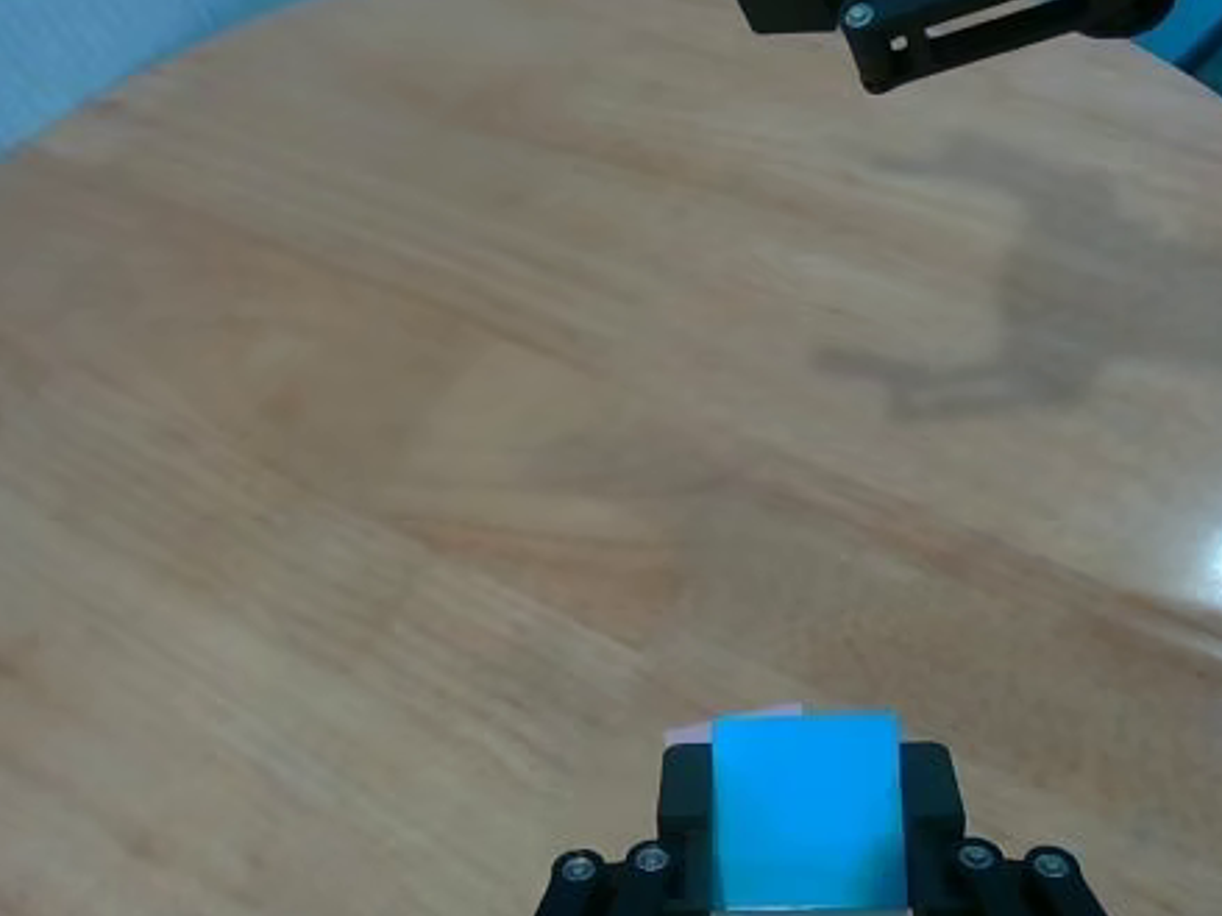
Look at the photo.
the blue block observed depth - 16 cm.
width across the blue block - 3 cm.
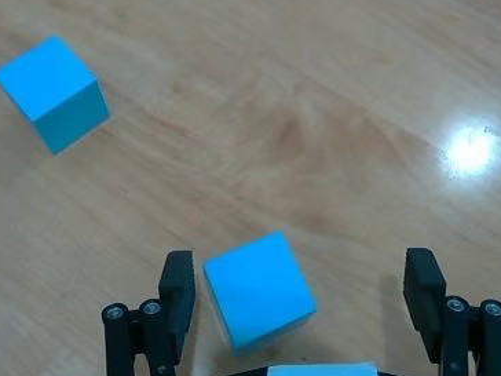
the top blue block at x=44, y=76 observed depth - 22 cm.
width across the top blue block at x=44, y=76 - 3 cm.
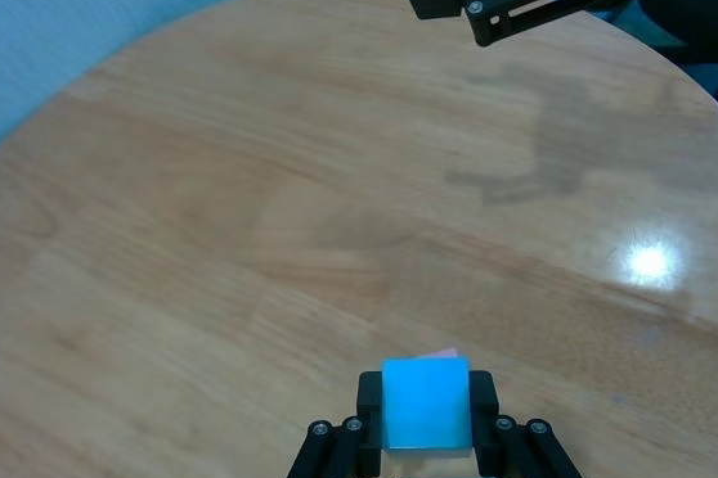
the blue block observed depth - 16 cm.
